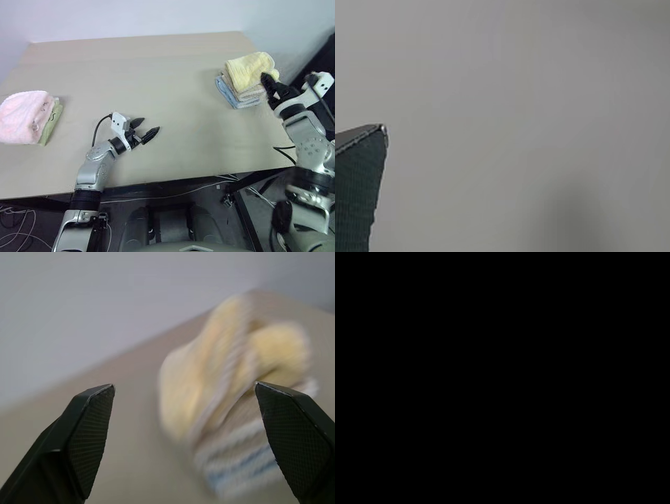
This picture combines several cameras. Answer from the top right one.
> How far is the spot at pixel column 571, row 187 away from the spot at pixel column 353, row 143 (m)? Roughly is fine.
Around 0.07m.
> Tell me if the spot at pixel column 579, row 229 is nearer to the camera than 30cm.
Yes.
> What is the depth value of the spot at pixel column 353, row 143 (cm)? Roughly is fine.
Around 9cm.
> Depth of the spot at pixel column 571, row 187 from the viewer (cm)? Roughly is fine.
Around 14cm.
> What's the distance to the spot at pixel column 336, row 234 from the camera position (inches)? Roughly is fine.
Around 3in.
